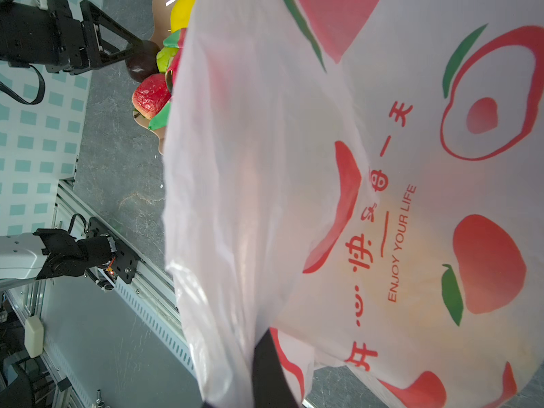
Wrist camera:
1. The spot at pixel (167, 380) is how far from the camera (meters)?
Approximately 0.465 m
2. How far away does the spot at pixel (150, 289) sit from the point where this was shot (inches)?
Approximately 18.7 in
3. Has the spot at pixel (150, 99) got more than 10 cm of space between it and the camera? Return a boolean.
True
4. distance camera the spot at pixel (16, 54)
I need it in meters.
Approximately 0.222 m
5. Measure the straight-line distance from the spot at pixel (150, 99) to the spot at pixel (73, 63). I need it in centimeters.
Approximately 10.1 cm
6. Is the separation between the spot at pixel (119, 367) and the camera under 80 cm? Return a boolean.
True
